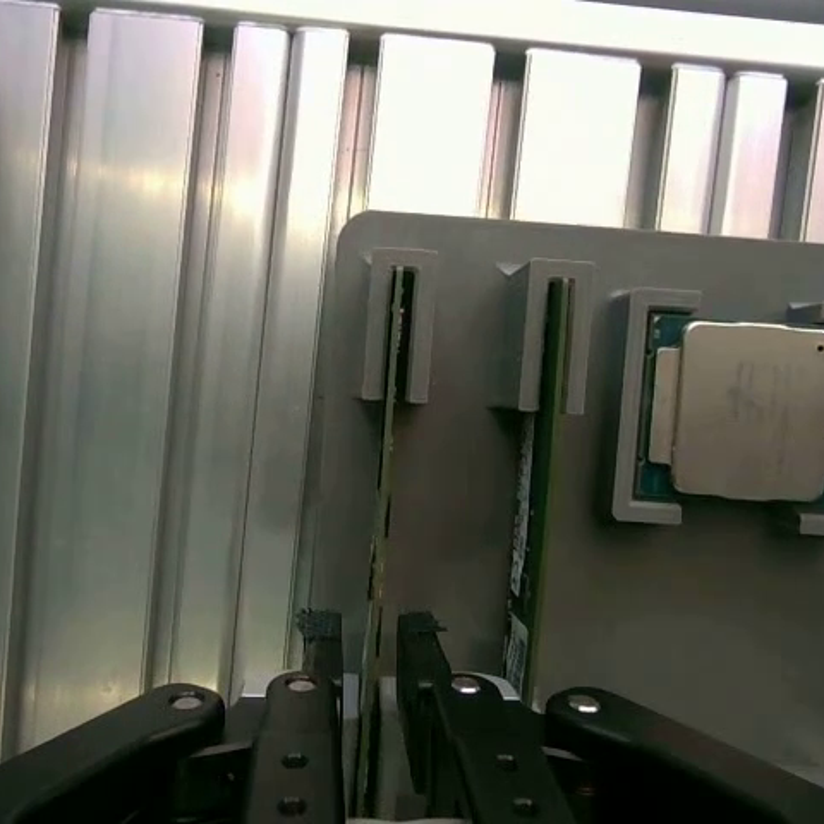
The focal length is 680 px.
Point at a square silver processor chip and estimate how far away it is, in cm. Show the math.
Location: (756, 390)
Endpoints: (748, 498), (761, 325)
Span in the image = √((761 − 748)² + (498 − 325)²) = 173 px
True span ≈ 4.3 cm
Distance from the camera = focal length × true span / span in the image = 680 × 4.3 / 173 = 16.9 cm
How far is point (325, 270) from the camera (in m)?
0.184
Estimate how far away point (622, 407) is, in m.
0.169
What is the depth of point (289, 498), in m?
0.187
